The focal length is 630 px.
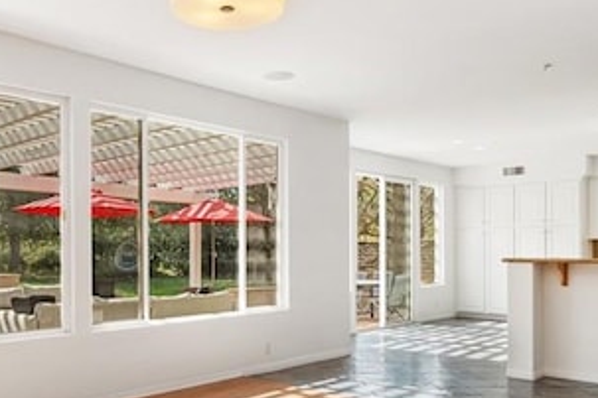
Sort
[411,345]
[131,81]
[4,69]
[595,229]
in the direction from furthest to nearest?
[595,229] → [411,345] → [131,81] → [4,69]

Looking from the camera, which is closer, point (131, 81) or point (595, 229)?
point (131, 81)

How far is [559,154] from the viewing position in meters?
11.1

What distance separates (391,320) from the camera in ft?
35.8

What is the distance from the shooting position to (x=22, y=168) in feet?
16.0

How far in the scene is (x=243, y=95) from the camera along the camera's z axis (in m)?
6.82

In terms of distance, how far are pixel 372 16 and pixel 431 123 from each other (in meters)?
3.86

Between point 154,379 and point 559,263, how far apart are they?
4180 mm

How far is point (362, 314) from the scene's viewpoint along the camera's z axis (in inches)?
432

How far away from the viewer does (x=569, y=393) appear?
19.6 feet

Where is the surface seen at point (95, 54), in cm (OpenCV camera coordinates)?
(-174, -122, 529)

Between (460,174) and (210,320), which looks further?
(460,174)

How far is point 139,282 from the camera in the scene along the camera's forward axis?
5697 millimetres

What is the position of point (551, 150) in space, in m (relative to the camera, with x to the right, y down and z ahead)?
(4.06, -0.74, 10.90)

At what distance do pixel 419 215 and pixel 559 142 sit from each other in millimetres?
2628

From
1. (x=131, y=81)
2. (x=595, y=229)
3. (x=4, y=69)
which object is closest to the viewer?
(x=4, y=69)

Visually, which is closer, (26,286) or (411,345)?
(26,286)

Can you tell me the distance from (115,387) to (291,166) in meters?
3.30

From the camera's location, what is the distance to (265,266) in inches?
281

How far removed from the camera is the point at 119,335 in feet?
17.4

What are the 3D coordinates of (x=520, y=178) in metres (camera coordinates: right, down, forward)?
(3.83, -0.31, 11.64)

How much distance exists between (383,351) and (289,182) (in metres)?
2.59

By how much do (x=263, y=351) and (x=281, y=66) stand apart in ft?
10.0
